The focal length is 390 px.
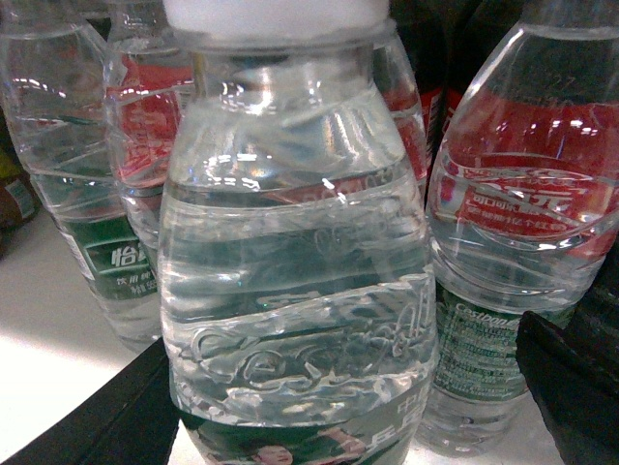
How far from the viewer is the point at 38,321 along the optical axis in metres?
0.290

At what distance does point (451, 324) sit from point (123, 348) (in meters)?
0.226

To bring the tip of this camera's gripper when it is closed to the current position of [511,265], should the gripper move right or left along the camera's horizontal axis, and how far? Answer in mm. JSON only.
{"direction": "right", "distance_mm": 54}

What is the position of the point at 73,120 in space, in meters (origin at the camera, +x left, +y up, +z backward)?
(0.106, 0.054, -0.166)

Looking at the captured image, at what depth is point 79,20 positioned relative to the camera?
0.530 feet

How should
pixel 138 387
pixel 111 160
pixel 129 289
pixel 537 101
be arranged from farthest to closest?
pixel 129 289 → pixel 111 160 → pixel 537 101 → pixel 138 387

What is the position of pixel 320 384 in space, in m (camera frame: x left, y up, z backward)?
(-0.001, -0.027, -0.075)

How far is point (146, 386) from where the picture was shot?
0.074 metres

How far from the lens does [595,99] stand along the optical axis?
0.104m

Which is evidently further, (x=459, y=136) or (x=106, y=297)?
(x=106, y=297)

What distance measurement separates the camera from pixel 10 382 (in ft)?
0.822

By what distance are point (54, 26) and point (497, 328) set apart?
0.209m

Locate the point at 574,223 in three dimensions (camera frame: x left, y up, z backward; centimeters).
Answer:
(-7.8, 0.6, -11.6)

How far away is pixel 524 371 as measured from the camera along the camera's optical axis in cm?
9.6

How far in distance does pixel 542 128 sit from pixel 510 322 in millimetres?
65

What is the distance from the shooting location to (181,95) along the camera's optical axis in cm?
13.8

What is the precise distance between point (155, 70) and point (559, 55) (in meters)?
0.128

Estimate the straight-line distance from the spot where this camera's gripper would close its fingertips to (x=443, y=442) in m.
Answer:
0.136

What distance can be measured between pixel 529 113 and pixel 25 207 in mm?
447

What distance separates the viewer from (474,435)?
0.613 feet

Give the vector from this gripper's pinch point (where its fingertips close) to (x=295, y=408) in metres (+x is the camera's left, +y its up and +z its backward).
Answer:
(0.013, -0.009, 0.026)

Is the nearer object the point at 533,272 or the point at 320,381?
the point at 320,381

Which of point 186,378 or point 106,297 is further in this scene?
point 106,297

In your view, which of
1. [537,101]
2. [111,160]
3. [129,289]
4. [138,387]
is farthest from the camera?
[129,289]

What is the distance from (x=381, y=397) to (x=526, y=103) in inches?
3.55

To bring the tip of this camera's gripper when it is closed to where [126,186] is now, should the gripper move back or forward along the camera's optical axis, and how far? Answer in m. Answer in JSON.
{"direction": "forward", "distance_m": 0.056}

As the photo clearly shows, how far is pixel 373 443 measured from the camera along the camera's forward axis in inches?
3.35
